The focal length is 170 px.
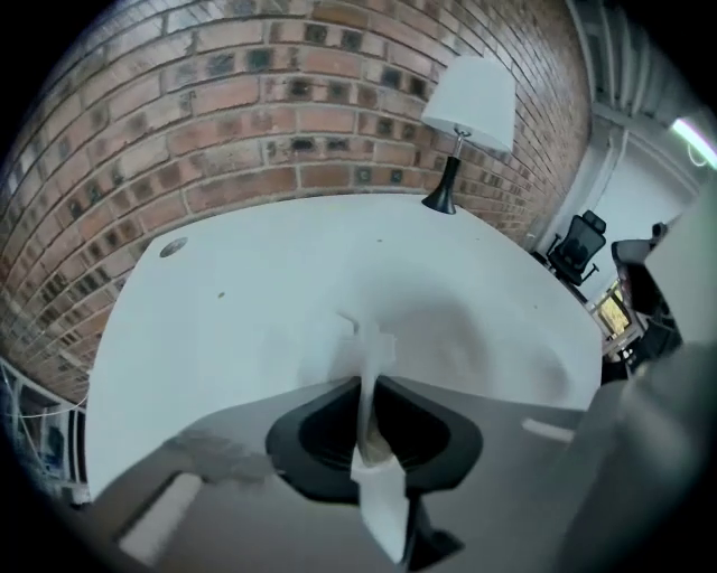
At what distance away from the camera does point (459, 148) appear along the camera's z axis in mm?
299

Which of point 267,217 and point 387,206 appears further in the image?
point 387,206

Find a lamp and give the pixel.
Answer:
[469,105]

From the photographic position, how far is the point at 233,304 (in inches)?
5.68

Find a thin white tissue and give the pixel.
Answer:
(378, 349)

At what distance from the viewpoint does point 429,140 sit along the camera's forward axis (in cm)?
35.8

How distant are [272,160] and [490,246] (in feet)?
1.553

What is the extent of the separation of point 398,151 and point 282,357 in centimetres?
49.7

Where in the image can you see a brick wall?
(281, 101)

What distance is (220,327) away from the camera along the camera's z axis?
0.127 meters

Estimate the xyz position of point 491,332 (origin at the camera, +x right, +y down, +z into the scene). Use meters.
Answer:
(0.136, 0.044, 0.156)

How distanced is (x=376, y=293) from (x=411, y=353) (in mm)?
69

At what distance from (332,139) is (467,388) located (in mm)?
460

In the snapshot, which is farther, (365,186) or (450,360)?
(365,186)

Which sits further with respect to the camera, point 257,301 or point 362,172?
point 362,172

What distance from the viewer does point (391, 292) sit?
0.179 metres

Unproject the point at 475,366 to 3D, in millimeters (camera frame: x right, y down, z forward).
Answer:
(100, 67, 130)

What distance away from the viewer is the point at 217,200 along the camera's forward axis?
258mm

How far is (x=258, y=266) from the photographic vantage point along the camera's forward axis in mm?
183

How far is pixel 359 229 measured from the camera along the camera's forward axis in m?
0.264
